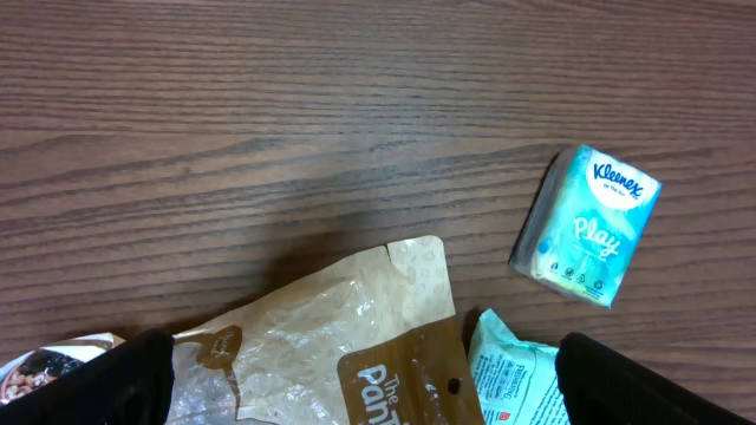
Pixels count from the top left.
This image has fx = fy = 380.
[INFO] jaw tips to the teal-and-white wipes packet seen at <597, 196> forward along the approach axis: 111 mm
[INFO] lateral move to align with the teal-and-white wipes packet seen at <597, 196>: right 114 mm
